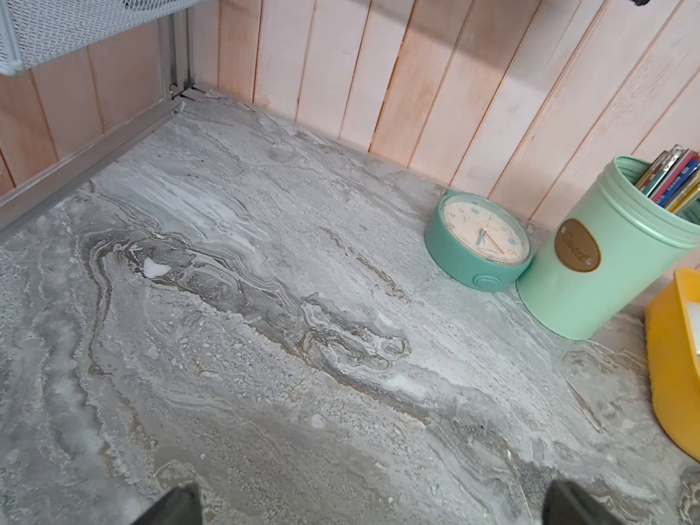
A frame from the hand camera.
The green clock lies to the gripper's right.
